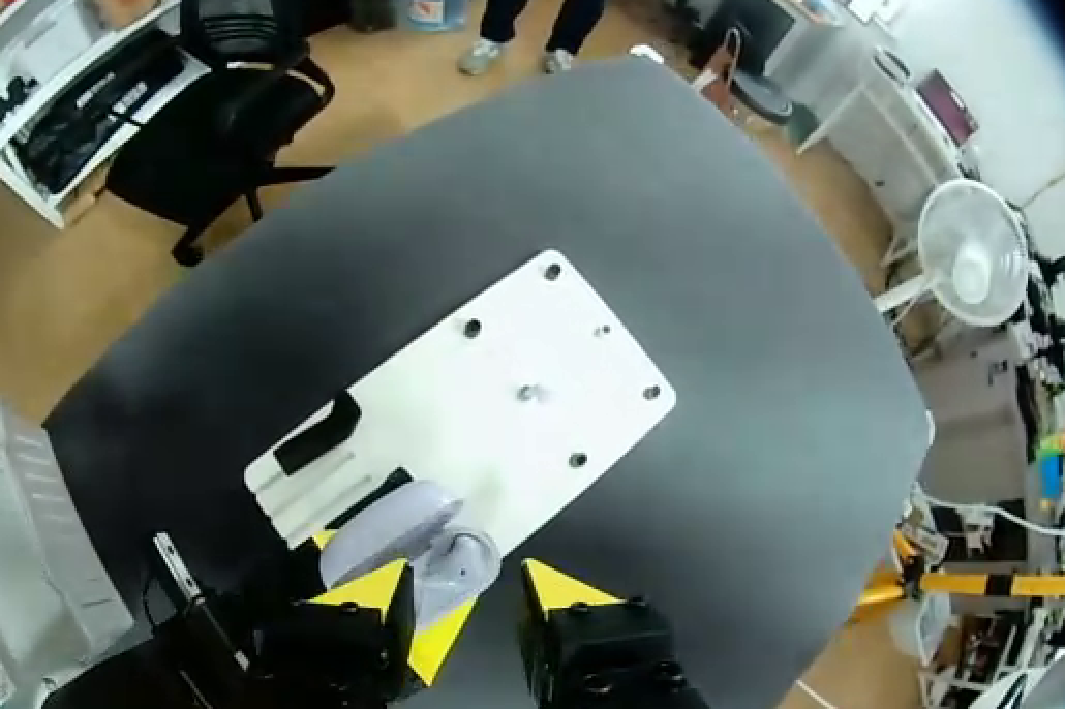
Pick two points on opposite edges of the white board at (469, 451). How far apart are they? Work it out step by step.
Real size ~ 15.8 cm
Edges: (398, 354), (530, 534)
Size in pixels = sqrt((530 - 398)**2 + (534 - 354)**2) = 223 px
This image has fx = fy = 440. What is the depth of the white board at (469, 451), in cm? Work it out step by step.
Distance from the camera = focal length * real size / size in pixels = 440 * 15.8 / 223 = 31.2 cm
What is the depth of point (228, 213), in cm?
112.3
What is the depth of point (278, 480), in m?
0.284
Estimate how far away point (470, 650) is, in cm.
28.2
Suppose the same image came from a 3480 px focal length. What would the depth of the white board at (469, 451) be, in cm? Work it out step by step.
Distance from the camera = focal length * real size / size in pixels = 3480 * 15.8 / 223 = 246.6 cm
